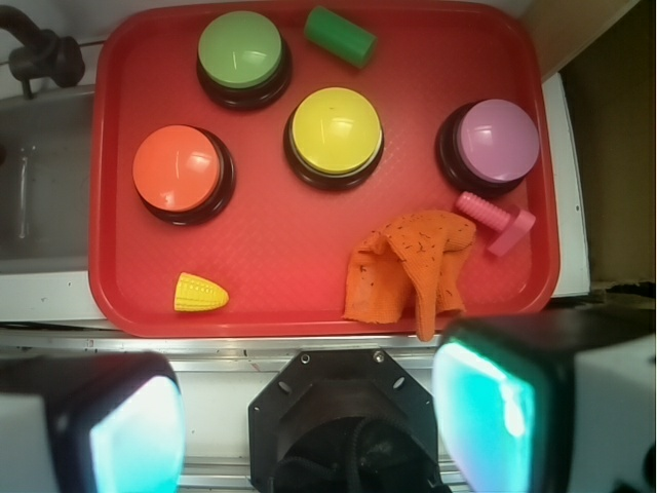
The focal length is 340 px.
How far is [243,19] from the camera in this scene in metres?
0.279

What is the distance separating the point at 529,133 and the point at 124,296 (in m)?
0.373

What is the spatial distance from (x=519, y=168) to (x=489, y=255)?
0.077 m

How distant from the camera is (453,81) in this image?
30.6 centimetres

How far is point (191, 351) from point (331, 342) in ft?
0.392

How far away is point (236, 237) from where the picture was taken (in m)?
0.296

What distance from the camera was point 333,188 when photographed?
0.293m

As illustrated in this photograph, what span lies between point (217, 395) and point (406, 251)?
19.8 cm

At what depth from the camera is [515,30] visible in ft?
0.983

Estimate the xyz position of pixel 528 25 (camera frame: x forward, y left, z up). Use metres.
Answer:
(0.300, -0.208, 0.218)

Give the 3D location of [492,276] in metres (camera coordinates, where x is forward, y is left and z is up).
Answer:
(0.294, -0.159, -0.022)

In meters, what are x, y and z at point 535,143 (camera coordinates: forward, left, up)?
(0.271, -0.186, 0.090)

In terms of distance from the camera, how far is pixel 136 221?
297 mm

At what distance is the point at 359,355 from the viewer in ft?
0.891

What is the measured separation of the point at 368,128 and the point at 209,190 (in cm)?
13.6

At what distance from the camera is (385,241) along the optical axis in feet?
0.872

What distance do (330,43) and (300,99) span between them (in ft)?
0.181

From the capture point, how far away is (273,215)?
297 millimetres
